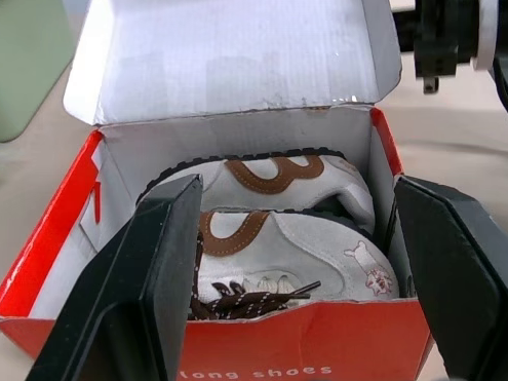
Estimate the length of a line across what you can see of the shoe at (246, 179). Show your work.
Real size ~ 12.4 cm
Endpoints: (174, 170), (370, 195)
Apparent size = sqrt((370 - 174)**2 + (195 - 170)**2) = 198 px
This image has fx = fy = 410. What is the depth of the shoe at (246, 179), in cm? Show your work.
Distance = focal length * real size / apparent size = 410 * 12.4 / 198 = 25.7 cm
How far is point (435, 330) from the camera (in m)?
0.078
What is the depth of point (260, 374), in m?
0.205
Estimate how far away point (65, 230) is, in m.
0.227
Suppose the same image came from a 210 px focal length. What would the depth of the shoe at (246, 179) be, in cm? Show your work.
Distance = focal length * real size / apparent size = 210 * 12.4 / 198 = 13.2 cm
